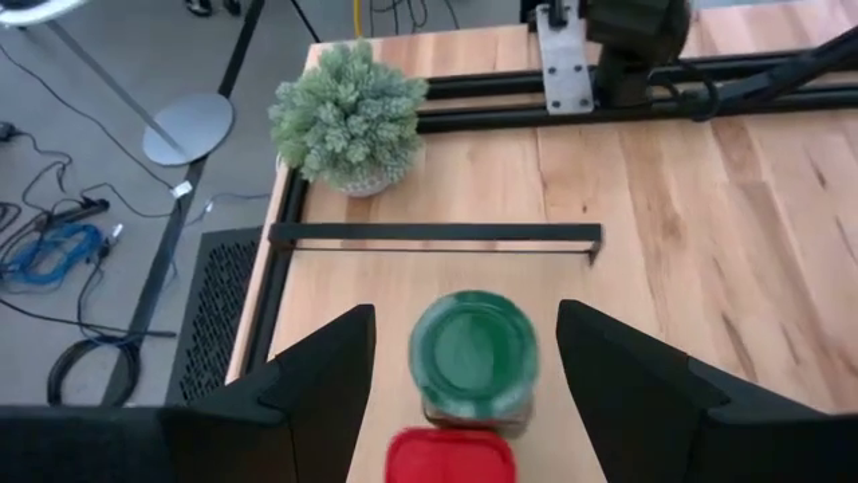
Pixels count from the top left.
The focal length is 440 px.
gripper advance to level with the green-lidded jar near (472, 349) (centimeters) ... 3.0
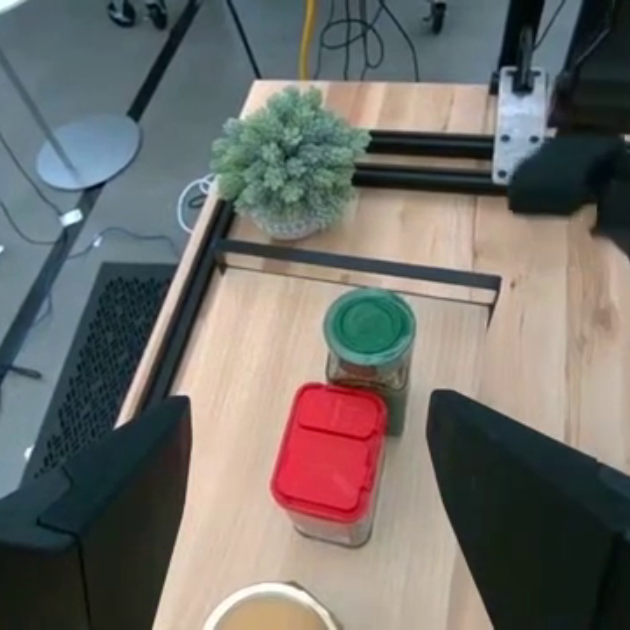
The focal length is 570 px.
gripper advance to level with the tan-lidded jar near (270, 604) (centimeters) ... 7.3
